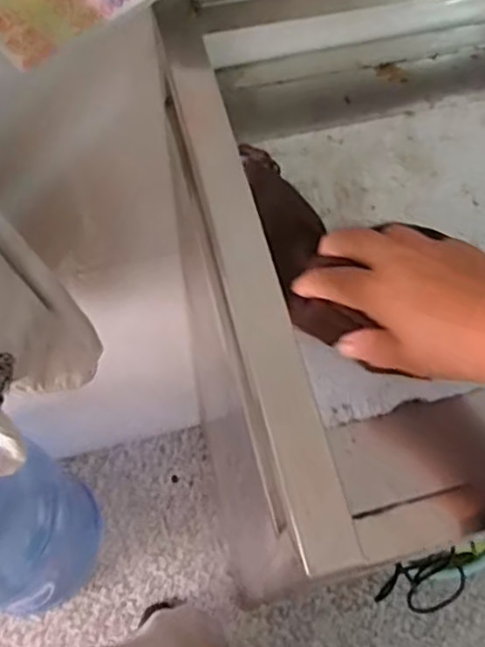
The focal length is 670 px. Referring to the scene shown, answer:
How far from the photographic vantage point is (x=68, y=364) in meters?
0.698

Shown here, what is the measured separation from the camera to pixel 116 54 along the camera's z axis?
18.24 inches

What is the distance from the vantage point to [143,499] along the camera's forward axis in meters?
1.339

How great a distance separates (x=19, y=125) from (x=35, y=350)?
201 millimetres

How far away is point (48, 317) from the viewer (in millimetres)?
593

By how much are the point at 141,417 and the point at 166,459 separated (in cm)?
9.8

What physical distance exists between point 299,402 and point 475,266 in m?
0.110

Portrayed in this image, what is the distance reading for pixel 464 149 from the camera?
47.5 centimetres

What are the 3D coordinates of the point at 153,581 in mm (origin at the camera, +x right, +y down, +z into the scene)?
(-162, 465, 1298)

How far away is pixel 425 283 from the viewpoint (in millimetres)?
333

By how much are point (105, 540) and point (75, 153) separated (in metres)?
0.942

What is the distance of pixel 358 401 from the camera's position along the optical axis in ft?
1.315

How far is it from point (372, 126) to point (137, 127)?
191mm

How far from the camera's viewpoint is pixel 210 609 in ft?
4.233

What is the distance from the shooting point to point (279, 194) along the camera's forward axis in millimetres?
425

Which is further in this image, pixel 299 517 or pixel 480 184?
pixel 480 184

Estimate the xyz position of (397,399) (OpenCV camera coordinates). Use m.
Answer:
(0.091, 0.043, 0.401)

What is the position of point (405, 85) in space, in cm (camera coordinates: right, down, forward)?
(12.4, -18.3, 49.4)

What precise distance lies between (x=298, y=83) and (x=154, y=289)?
1.336 feet
